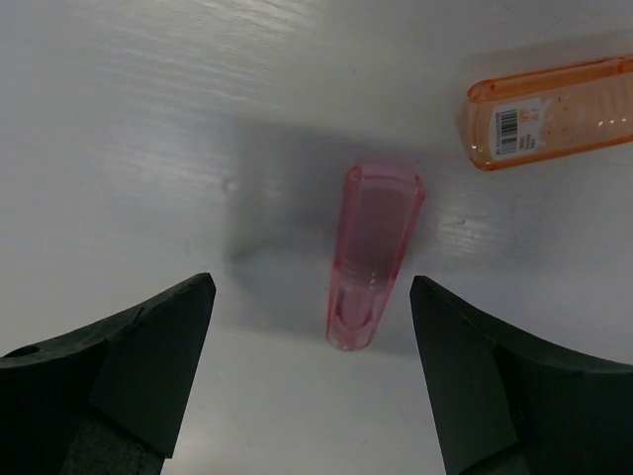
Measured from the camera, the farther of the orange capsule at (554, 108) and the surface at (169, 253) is the surface at (169, 253).
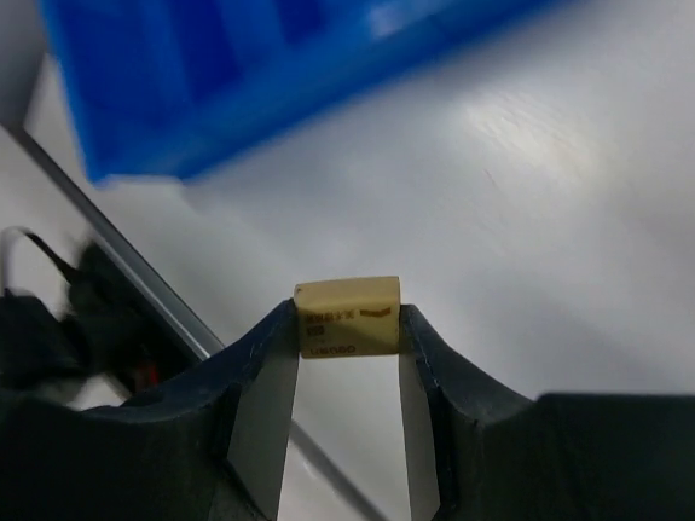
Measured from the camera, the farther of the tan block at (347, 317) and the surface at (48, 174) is the surface at (48, 174).
